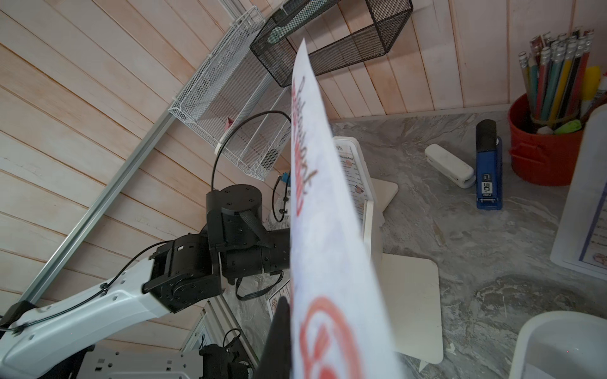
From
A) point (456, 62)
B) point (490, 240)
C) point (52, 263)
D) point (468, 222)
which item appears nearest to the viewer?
point (490, 240)

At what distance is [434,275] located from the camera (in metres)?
0.38

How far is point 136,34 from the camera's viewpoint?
533 mm

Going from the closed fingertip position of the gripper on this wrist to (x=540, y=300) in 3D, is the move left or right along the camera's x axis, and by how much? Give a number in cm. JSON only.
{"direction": "right", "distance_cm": 33.8}

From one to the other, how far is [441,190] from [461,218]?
6.7 cm

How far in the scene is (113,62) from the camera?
518mm

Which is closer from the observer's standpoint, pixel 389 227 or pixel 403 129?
pixel 389 227

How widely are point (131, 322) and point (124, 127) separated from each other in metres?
0.47

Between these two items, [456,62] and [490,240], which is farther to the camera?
[456,62]

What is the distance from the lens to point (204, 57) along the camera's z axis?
0.62 meters

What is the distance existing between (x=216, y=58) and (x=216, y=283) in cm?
52.2

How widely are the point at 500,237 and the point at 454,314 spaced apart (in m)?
0.14

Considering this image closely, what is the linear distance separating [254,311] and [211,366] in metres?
0.20

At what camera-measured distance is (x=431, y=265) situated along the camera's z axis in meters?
0.38

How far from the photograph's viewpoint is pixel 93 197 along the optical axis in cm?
53.7

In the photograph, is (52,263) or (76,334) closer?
(76,334)

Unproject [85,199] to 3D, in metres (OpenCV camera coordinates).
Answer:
(-0.514, 0.030, 0.530)

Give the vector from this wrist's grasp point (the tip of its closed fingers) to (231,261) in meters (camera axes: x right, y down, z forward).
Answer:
(-0.078, 0.039, 0.178)

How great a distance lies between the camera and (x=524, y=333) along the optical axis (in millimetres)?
237

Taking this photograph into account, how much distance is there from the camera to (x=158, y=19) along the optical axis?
55.1 cm

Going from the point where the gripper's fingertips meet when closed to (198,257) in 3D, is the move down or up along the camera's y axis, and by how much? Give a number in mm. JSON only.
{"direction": "down", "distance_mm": 31}

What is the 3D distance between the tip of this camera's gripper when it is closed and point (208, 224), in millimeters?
192

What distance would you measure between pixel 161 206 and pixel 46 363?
413mm

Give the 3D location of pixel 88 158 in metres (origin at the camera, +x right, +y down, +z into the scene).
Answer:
(-0.499, -0.066, 0.522)

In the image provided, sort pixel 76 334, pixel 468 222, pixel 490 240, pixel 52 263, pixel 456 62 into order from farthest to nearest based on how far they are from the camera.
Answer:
1. pixel 52 263
2. pixel 456 62
3. pixel 468 222
4. pixel 490 240
5. pixel 76 334

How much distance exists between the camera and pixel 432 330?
1.118 feet

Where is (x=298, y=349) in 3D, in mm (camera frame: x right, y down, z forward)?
(2, 46, 64)
